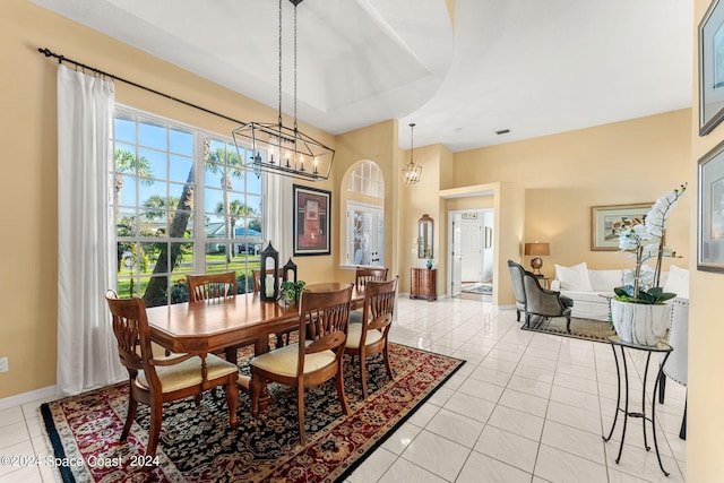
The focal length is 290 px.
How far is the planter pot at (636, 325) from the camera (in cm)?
160.7
